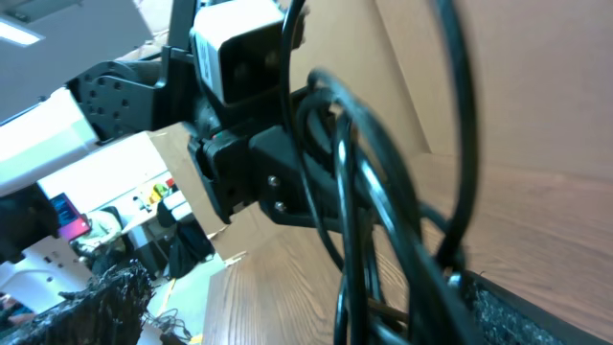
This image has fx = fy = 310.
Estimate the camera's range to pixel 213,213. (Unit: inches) Roughly 36.7 in from the viewpoint.
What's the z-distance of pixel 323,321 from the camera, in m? That's 0.549 m.
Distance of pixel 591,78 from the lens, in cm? About 48.3 cm.
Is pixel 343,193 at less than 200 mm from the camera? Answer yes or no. yes
